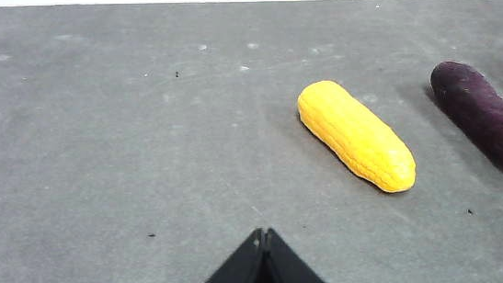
If I tell a helper to swap the dark purple eggplant with the yellow corn cob, in which direction would they carry the dark purple eggplant across the image, right or left? Answer in JSON.
Answer: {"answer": "left"}
Once the picture is given a quarter turn to the left, is the yellow corn cob positioned higher or lower than the dark purple eggplant? Answer in JSON.
Answer: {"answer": "lower"}
